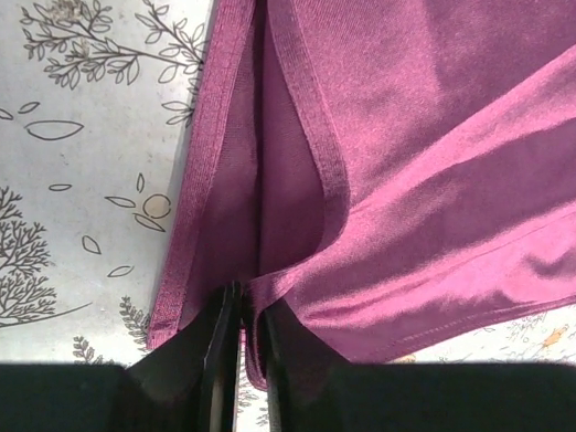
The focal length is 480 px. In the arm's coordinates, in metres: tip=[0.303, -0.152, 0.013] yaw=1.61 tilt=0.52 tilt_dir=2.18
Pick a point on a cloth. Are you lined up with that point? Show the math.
Cloth: at (452, 175)
Going straight down, the gripper lands at: (248, 290)
Offset right in the picture ≈ 0.080 m
Offset up in the picture ≈ 0.022 m
Picture right, in the arm's axes = (cos(yaw), sin(yaw)) = (cos(1.61), sin(1.61)) = (-0.039, 0.999)
Picture up, in the arm's axes = (-sin(yaw), cos(yaw)) = (-0.999, -0.039)
Move = offset right × picture right + offset up × picture up = 0.080 × (-0.039, 0.999) + 0.022 × (-0.999, -0.039) = (-0.025, 0.079) m
Goal = tip + move = (0.303, -0.152) + (-0.025, 0.079) = (0.278, -0.073) m
Distance to move = √((-0.025)² + 0.079²) = 0.083 m
Lined up (within 0.02 m)? 0.083 ≥ 0.02, so no
